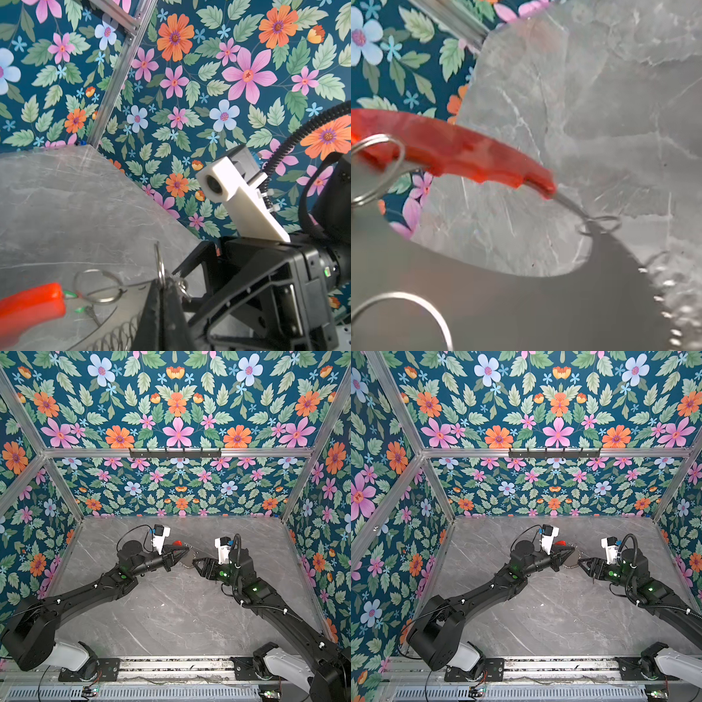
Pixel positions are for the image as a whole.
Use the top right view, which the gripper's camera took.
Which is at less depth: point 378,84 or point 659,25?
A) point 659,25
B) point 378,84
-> A)
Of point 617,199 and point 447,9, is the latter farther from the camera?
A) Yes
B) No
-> A)
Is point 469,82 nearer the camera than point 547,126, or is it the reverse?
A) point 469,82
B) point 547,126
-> B)
